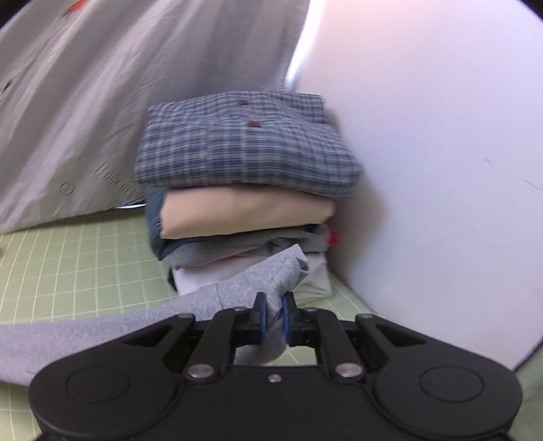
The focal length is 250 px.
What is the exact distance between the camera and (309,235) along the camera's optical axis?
350mm

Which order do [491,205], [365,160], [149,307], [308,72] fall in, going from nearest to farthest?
[491,205] < [149,307] < [365,160] < [308,72]

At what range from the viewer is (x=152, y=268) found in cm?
36.8

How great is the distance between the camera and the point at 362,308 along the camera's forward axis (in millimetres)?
394

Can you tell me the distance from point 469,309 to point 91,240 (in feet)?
2.03

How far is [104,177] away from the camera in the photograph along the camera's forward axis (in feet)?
1.28

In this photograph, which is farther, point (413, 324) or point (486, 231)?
point (413, 324)

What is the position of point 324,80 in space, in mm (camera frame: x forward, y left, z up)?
(412, -91, 297)

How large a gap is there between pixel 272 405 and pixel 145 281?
35.7cm

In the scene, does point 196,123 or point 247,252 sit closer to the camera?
point 196,123

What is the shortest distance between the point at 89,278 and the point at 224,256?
8.96 inches

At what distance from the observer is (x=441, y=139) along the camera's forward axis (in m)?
0.26

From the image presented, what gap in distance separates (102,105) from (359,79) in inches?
17.28

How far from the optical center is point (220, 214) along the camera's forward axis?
0.26 metres

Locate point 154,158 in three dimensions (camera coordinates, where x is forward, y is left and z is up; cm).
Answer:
(23.6, 12.8, 8.3)

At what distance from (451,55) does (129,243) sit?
588mm

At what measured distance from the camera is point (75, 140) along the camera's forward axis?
321 mm

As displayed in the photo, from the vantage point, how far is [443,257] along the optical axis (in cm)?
28.7

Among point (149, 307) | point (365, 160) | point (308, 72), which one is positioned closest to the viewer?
point (149, 307)

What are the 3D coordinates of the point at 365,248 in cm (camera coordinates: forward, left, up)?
(40.1, -14.6, -1.9)

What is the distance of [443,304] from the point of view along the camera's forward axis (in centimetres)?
29.0

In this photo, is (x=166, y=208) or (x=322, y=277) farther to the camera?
(x=322, y=277)

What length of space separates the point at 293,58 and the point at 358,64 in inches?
7.20
